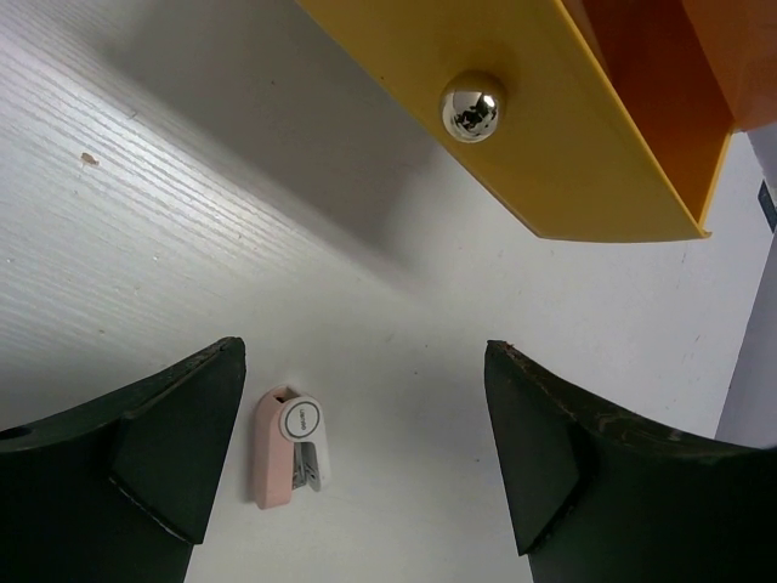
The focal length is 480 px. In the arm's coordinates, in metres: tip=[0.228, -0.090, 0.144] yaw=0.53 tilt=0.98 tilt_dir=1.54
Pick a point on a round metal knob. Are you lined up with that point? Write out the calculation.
Round metal knob: at (470, 106)
Going straight down, the gripper lands at: (214, 306)
Offset right in the image: about 0.037 m
Offset up in the image: about 0.078 m
Image right, in the arm's axes = (cos(yaw), sin(yaw)) = (cos(0.53), sin(0.53)) = (0.863, 0.506)
Image up, in the arm's axes = (-sin(yaw), cos(yaw)) = (-0.506, 0.863)
Move = offset right * image right + offset up * image up = 0.037 * (0.863, 0.506) + 0.078 * (-0.506, 0.863) = (-0.008, 0.086) m
Target = tip + move = (0.228, -0.090) + (-0.008, 0.086) = (0.220, -0.004) m
Distance to move = sqrt((-0.008)^2 + 0.086^2) = 0.086 m
Lined up (within 0.02 m)? 0.086 >= 0.02, so no
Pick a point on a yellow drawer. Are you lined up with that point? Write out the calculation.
Yellow drawer: at (602, 157)
Going straight down, the gripper lands at: (214, 306)
Offset right in the image: about 0.085 m
Offset up in the image: about 0.064 m
Image right, in the arm's axes = (cos(yaw), sin(yaw)) = (cos(0.53), sin(0.53)) = (0.863, 0.506)
Image up, in the arm's axes = (-sin(yaw), cos(yaw)) = (-0.506, 0.863)
Move = offset right * image right + offset up * image up = 0.085 * (0.863, 0.506) + 0.064 * (-0.506, 0.863) = (0.041, 0.098) m
Target = tip + move = (0.228, -0.090) + (0.041, 0.098) = (0.269, 0.008) m
Distance to move = sqrt(0.041^2 + 0.098^2) = 0.106 m
Lined up (within 0.02 m)? 0.106 >= 0.02, so no
